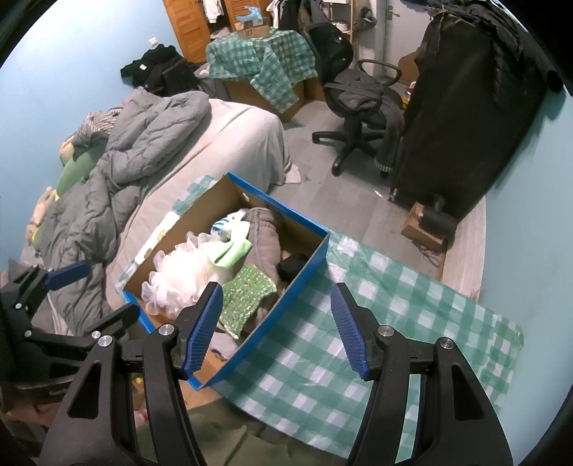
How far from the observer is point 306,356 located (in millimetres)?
338

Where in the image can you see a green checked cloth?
(379, 314)

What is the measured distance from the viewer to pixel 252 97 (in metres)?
1.55

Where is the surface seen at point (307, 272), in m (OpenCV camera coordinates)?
(0.048, 0.063, 0.342)

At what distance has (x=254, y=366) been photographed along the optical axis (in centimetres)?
34.0

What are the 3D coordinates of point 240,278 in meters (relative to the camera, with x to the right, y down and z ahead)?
(-0.055, 0.069, 0.325)

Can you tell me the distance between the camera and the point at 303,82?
1.68 metres

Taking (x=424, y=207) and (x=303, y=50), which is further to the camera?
(x=303, y=50)

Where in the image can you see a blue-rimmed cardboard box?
(302,281)

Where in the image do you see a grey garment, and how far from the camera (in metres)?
(261, 229), 0.374 metres

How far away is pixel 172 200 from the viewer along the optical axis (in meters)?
0.88

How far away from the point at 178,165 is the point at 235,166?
0.931 ft

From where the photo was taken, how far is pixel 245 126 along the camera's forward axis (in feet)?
3.37

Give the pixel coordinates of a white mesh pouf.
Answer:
(183,272)

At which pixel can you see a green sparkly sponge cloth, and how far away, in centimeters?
(247,294), 30.4 centimeters

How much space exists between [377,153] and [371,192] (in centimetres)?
24.8

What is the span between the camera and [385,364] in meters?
0.06

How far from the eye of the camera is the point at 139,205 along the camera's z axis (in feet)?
2.93

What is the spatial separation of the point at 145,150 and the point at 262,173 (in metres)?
0.64

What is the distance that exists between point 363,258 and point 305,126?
1.54m

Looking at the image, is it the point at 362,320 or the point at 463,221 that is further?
the point at 463,221

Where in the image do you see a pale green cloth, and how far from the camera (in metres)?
(229, 251), 0.335 metres

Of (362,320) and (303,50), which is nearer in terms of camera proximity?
(362,320)
